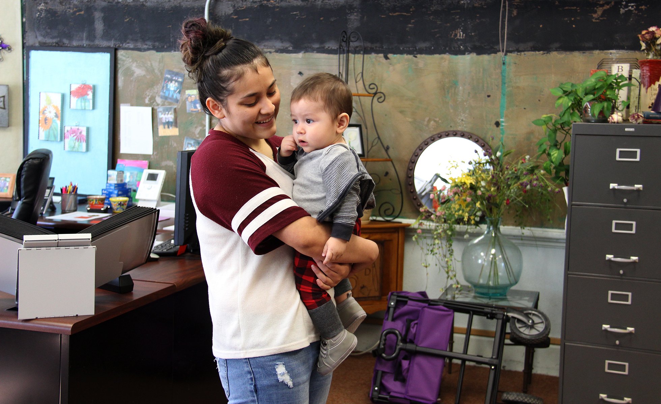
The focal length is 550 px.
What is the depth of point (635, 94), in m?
2.873
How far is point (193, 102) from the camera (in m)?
4.059
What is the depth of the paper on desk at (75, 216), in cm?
340.8
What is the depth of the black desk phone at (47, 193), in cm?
369.5
